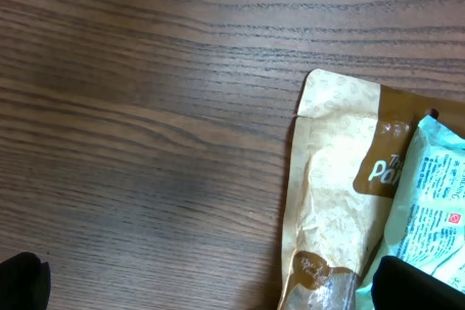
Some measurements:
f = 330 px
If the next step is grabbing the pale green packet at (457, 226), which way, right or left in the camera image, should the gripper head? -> right
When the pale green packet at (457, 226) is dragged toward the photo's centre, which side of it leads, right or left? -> left
